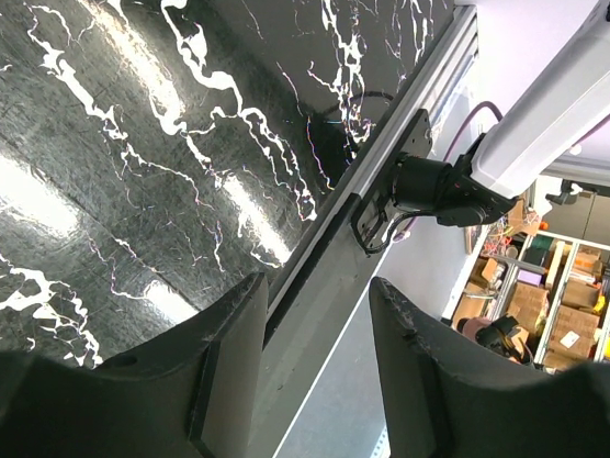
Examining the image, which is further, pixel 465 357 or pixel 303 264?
pixel 303 264

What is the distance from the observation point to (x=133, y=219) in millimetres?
265

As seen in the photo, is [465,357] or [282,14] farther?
[282,14]

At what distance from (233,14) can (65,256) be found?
0.605 feet

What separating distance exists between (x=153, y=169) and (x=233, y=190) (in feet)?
0.234

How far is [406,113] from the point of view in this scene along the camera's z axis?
1.721 feet

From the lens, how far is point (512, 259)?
364.8 cm

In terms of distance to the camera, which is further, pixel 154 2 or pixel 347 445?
pixel 347 445

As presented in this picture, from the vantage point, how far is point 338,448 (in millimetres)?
608

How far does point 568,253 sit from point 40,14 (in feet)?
14.739

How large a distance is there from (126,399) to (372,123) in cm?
44.8

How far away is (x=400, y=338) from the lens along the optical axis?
0.320 feet

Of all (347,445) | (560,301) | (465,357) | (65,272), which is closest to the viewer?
(465,357)

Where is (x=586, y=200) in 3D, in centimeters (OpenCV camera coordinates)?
(285.4, -28.9, 417.7)

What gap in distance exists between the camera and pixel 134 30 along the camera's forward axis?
236 mm

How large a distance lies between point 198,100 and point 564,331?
381.9 centimetres

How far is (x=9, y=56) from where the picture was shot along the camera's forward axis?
19.5 centimetres

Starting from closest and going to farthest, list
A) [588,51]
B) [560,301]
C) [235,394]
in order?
[235,394] → [588,51] → [560,301]

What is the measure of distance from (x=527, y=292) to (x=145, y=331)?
150.69 inches

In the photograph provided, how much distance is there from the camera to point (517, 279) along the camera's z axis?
363.4 cm

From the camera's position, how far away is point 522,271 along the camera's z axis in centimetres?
365.6

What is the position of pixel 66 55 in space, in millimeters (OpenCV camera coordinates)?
(-117, -85, 213)

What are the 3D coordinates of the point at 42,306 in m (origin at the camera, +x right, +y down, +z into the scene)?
(-0.141, 0.042, 0.234)
